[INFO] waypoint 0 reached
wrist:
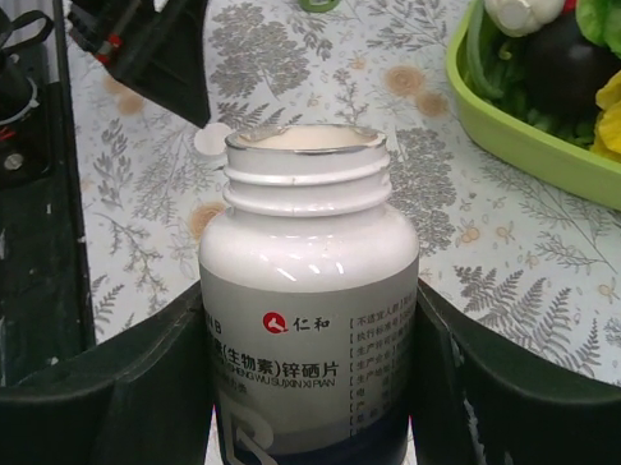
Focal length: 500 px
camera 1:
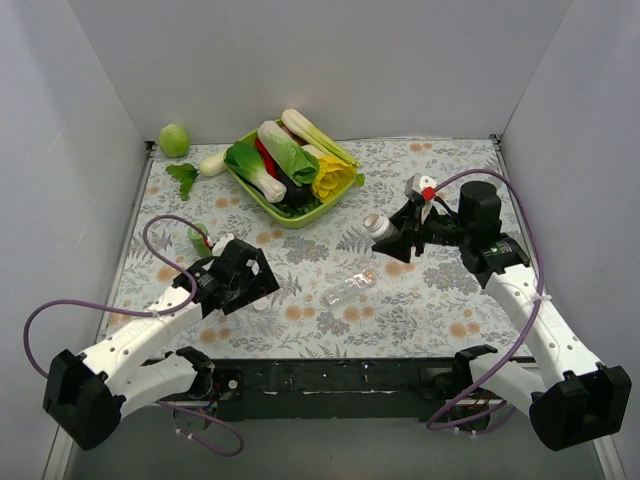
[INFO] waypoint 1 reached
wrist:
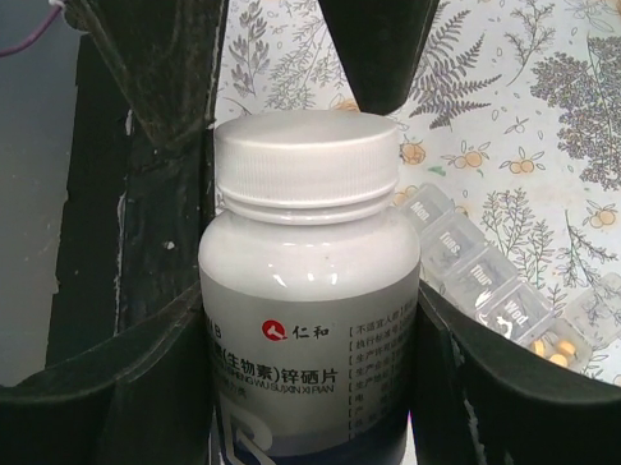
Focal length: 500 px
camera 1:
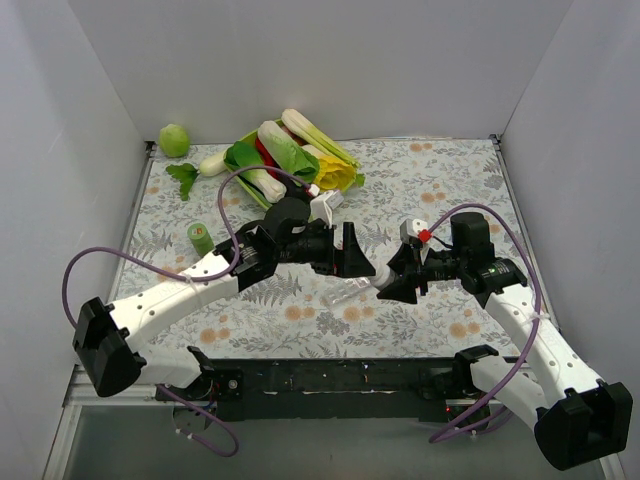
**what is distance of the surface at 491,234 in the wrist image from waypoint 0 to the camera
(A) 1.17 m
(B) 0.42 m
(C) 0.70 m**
B

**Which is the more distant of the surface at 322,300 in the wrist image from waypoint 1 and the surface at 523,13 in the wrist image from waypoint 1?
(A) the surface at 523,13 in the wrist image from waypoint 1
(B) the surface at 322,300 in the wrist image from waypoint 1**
A

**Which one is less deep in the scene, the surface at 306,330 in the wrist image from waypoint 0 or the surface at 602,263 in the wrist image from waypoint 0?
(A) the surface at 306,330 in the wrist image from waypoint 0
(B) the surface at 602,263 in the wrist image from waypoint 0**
A

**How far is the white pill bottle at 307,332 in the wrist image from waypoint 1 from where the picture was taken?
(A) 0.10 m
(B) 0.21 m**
A

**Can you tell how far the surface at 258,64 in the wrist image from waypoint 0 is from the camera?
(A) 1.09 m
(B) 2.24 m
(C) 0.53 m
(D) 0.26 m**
C

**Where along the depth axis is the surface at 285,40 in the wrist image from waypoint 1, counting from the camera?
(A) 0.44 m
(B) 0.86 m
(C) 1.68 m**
A

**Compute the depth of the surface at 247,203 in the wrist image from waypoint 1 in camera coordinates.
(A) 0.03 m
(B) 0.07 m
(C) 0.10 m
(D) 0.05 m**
C

